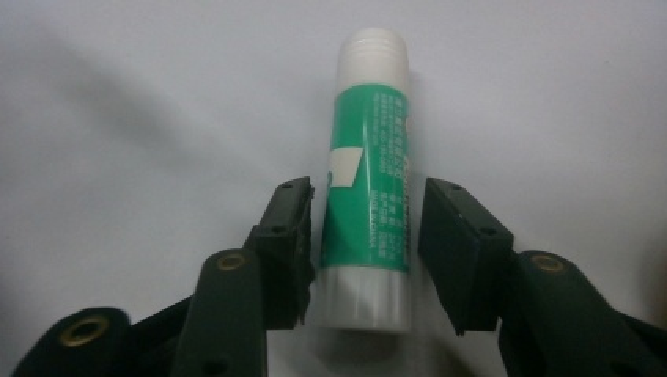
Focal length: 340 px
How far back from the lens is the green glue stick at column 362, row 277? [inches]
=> 3.3 in.
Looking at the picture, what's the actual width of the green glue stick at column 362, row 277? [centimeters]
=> Around 2.1 cm across.
